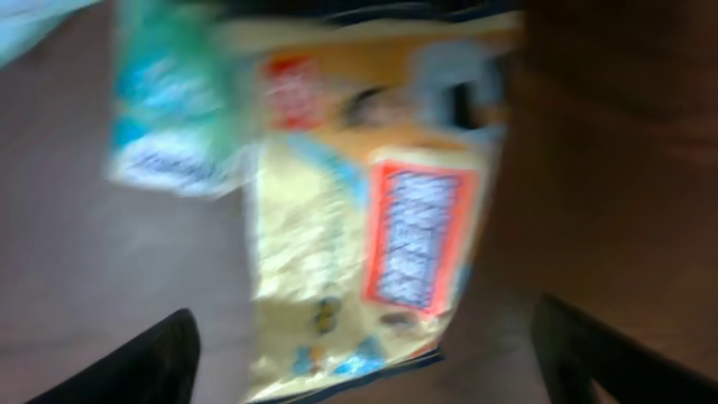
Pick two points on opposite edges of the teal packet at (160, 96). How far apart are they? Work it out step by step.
Physical size ≈ 4.1 cm
Opposite edges: (116, 94), (233, 101)
Size in the image = √((233 - 116)² + (101 - 94)²) = 117 px
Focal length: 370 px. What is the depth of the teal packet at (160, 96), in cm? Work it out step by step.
Depth = focal length × physical size / size in the image = 370 × 4.1 / 117 = 13.0 cm
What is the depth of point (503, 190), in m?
0.228
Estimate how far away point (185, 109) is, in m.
0.133
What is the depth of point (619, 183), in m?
0.251
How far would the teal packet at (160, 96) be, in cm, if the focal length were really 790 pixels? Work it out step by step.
Depth = focal length × physical size / size in the image = 790 × 4.1 / 117 = 27.7 cm
